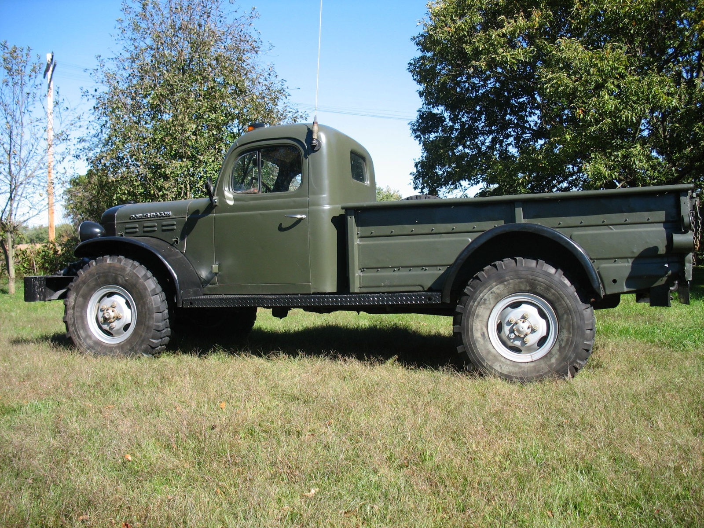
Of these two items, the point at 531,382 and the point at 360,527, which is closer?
the point at 360,527

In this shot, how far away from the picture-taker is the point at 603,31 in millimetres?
13539

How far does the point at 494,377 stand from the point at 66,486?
2.93 metres

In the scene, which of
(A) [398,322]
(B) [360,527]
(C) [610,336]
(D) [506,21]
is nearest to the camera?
(B) [360,527]

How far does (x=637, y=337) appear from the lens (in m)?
5.91

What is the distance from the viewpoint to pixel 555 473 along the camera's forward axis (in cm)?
257

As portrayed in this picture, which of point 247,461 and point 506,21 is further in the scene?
point 506,21

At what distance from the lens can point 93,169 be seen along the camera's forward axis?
1476 cm

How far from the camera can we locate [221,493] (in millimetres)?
2463

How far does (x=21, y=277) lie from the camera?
65.8 feet

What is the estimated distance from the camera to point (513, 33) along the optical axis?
14234 millimetres

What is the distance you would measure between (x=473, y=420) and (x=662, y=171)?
1236cm

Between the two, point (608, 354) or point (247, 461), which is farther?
point (608, 354)

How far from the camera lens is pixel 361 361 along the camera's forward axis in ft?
16.9

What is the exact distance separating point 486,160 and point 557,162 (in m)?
2.77

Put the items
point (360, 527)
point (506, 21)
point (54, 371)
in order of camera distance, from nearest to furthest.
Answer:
point (360, 527)
point (54, 371)
point (506, 21)

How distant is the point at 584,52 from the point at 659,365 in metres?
9.78

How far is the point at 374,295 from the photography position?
4.62 metres

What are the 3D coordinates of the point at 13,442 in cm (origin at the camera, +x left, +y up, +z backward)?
(188, -99, -304)

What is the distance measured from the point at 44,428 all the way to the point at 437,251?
3036 mm

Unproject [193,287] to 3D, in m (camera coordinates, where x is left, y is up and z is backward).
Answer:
(1.52, -0.22, -5.25)

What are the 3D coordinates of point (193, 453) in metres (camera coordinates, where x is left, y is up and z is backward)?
(0.84, -1.00, -2.90)

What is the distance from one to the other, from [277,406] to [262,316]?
5.56 meters
